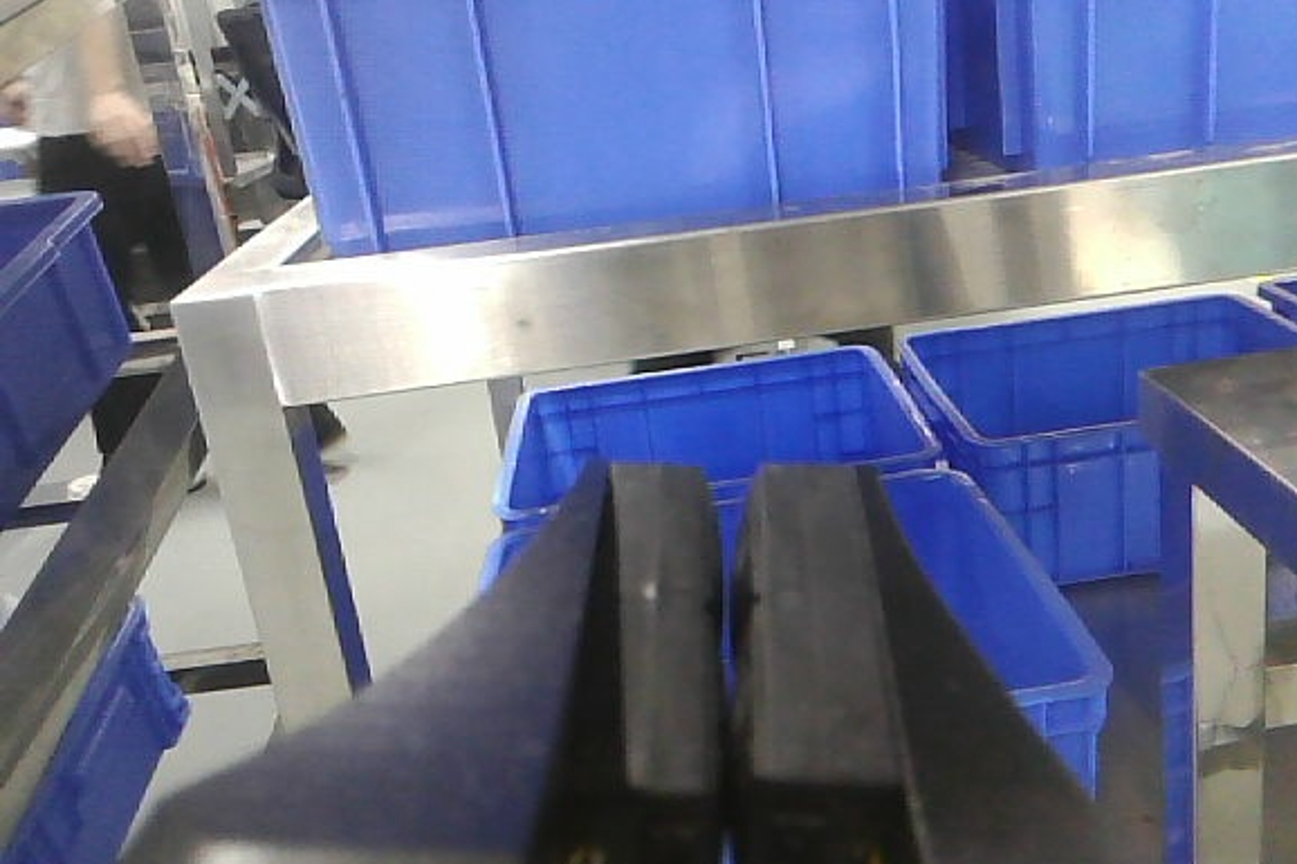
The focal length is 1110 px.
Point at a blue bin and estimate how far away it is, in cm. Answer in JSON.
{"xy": [660, 54], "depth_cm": 54.4}
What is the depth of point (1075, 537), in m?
1.08
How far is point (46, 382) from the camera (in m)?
0.99
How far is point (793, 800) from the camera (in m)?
0.07
